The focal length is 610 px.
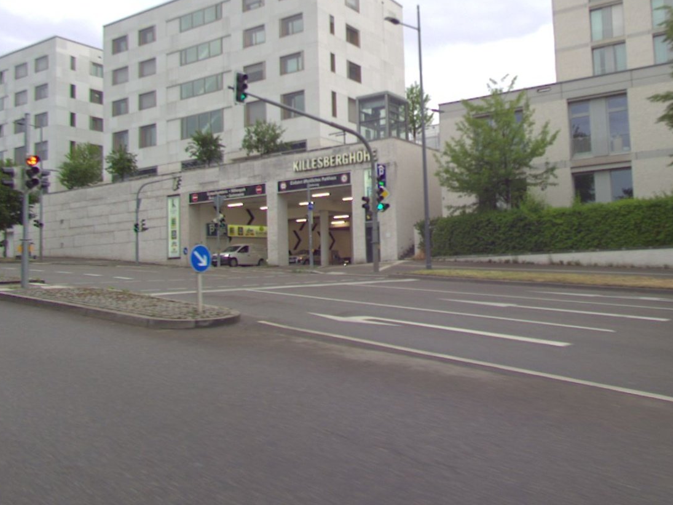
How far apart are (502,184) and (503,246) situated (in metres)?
3.34

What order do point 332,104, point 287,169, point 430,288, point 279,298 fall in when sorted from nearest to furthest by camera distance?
point 279,298
point 430,288
point 287,169
point 332,104

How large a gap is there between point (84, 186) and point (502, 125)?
135 ft

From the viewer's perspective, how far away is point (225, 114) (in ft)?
167

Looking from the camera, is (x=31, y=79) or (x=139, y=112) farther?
(x=31, y=79)

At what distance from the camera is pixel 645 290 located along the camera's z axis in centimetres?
1414

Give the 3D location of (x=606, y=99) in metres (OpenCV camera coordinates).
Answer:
(13.23, -7.26, 28.34)

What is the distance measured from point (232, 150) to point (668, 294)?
4107 centimetres

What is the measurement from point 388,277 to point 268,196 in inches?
841

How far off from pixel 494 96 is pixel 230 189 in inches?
782

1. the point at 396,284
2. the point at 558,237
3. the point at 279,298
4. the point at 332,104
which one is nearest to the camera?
the point at 279,298

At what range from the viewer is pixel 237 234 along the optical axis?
49785mm

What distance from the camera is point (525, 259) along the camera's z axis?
2443 centimetres

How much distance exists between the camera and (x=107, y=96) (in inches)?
2374

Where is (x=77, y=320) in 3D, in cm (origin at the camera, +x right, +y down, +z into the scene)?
(-418, 105, 1077)

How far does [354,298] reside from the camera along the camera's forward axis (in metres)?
13.6

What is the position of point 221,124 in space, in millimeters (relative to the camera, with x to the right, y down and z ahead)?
(-9206, -10163, 51038)

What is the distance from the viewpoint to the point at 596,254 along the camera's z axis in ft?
72.0

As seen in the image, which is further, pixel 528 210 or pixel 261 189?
pixel 261 189

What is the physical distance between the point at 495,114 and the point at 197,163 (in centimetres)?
3249

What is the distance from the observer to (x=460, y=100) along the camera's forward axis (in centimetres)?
2750

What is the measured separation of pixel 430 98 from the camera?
143 feet

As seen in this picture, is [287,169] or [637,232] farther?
[287,169]
